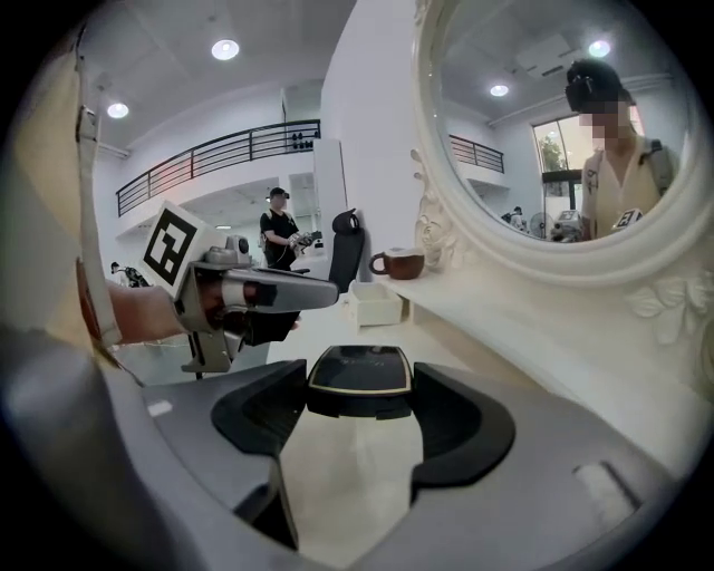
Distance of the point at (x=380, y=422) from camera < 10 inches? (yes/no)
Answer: Yes.
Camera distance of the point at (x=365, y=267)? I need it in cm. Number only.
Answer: 114.3
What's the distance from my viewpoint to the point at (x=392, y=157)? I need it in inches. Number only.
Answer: 20.1
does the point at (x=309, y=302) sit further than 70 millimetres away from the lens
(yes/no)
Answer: Yes.
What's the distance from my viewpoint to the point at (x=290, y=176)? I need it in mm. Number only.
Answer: 2970
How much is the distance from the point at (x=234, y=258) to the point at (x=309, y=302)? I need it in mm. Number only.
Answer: 92
